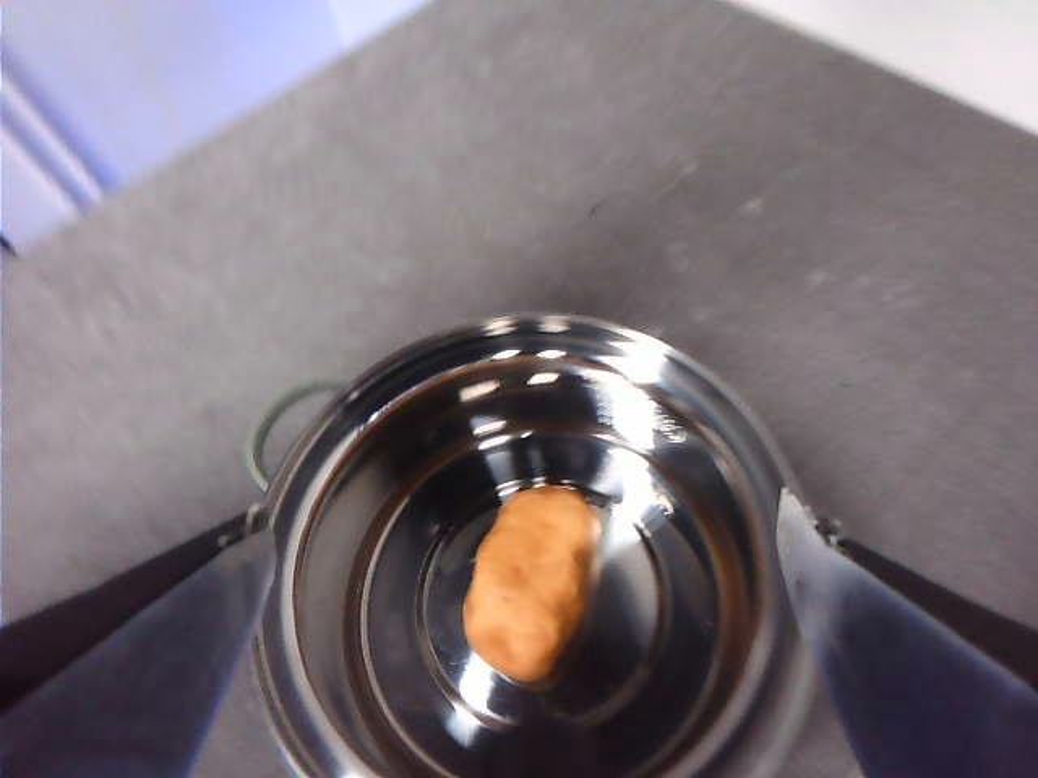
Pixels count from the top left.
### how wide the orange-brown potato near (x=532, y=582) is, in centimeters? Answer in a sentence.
Edge to edge, the orange-brown potato near (x=532, y=582) spans 5.6 centimeters.

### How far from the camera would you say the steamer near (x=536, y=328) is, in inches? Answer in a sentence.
Relative to the camera, the steamer near (x=536, y=328) sits at a depth of 14.0 inches.

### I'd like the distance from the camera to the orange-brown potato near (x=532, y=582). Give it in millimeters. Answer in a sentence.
The orange-brown potato near (x=532, y=582) is at a depth of 333 millimeters.

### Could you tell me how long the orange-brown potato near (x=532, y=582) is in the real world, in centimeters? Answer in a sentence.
The length of the orange-brown potato near (x=532, y=582) is about 9.3 centimeters.

